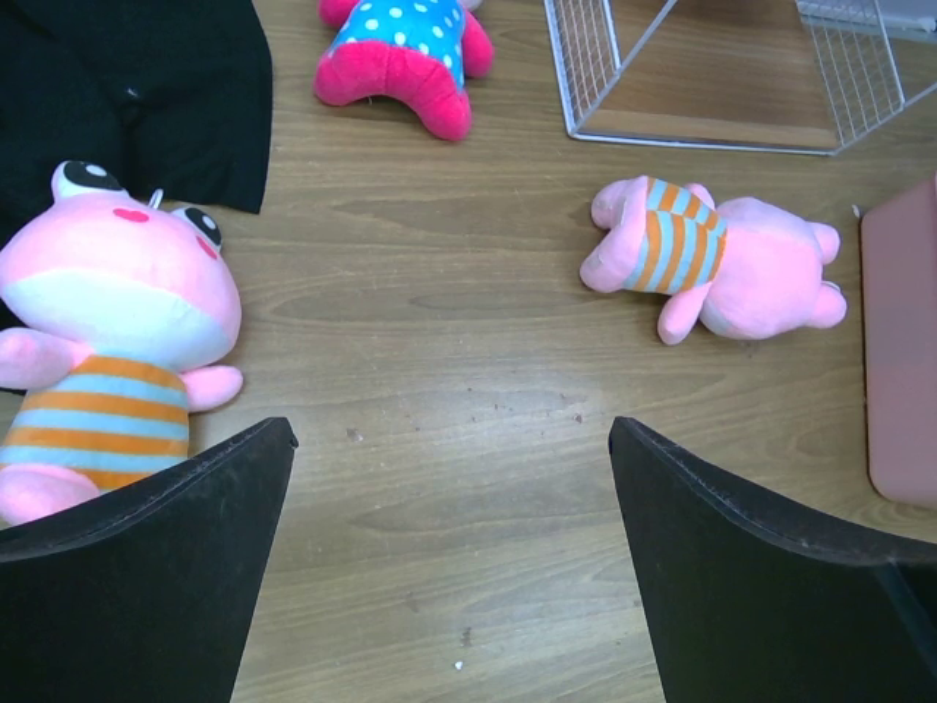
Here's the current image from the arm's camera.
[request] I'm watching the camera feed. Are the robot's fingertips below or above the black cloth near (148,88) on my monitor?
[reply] Below.
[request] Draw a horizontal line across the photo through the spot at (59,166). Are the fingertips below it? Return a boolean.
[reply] True.
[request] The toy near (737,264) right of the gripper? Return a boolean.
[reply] True
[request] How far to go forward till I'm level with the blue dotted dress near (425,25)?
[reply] 34.3 centimetres.
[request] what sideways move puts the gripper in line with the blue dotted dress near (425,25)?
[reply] Left: 2.6 centimetres.
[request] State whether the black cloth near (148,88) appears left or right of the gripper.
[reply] Left.
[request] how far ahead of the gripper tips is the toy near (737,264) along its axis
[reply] 24.1 centimetres.
